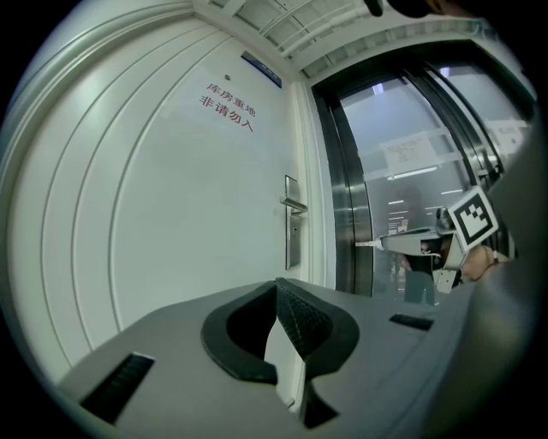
measured depth of the surface at (195, 135) ... 24.4 cm
sensor-to-surface at (306, 171) distance ... 53.6 cm
the surface at (241, 213) camera distance ... 32.0 cm
d(the surface at (241, 213), the surface at (306, 171)) ... 36.2 cm
